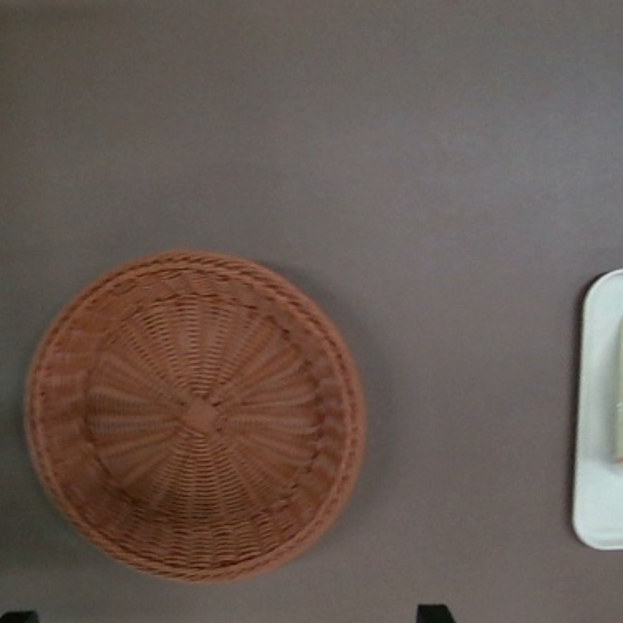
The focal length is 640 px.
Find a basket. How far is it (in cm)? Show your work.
Position in the image: (196, 423)
Endpoints: (27, 416), (363, 416)
Apparent span = 363 − 27 = 336 px
Actual span ≈ 29.0 cm
Distance = focal length × actual span ÷ apparent span = 640 × 29.0 ÷ 336 = 55.2 cm
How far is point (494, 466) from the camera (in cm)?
61.2
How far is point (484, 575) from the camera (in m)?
0.635
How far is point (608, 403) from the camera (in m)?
0.593
